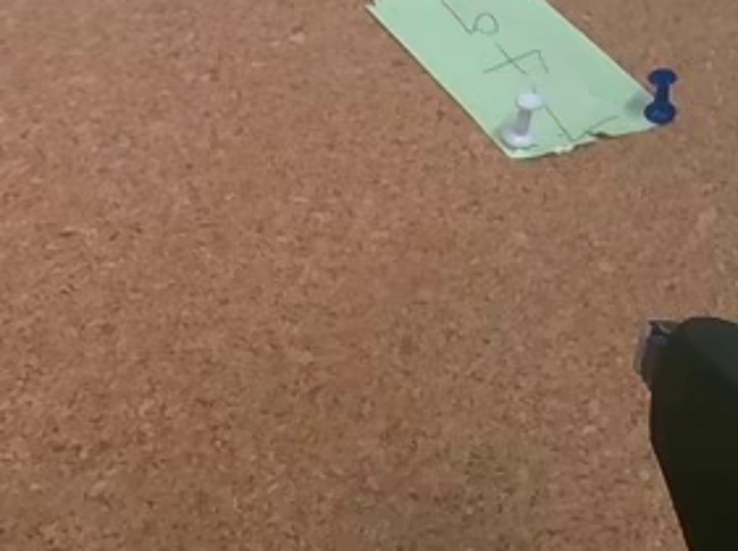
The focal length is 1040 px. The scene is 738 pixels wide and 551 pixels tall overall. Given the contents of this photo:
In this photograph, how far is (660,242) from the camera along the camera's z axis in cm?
24.2

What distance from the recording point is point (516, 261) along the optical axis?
0.23m

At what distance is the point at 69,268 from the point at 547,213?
0.11 m

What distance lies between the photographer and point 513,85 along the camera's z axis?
0.27 m

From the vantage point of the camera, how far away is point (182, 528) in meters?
0.17

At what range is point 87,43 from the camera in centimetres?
26.0

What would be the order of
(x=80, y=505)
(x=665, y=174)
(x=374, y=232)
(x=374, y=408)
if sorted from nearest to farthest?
1. (x=80, y=505)
2. (x=374, y=408)
3. (x=374, y=232)
4. (x=665, y=174)

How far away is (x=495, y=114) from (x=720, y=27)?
0.09 m

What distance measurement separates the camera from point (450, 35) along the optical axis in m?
0.29

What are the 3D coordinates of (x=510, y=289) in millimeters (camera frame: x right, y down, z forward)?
(29, 3, 224)

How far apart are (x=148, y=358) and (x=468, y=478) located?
63 mm

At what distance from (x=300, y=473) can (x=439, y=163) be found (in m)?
0.09

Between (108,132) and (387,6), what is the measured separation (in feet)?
0.31

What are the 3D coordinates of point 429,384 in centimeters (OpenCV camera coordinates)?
(1.1, 2.1, 20.3)

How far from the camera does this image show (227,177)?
0.767 feet

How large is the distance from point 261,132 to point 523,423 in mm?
94

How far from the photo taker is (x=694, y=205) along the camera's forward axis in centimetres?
25.2

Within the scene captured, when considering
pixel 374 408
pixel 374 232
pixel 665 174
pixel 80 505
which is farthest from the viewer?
pixel 665 174

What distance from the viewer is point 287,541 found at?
6.86 inches

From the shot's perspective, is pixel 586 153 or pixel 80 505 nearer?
pixel 80 505

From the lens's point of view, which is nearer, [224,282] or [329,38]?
[224,282]

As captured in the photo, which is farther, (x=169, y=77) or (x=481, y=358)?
(x=169, y=77)

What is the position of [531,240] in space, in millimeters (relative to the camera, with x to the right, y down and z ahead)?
(35, -8, 236)
